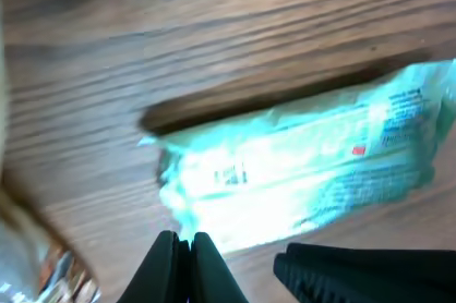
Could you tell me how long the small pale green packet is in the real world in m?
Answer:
0.129
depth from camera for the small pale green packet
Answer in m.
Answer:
0.148
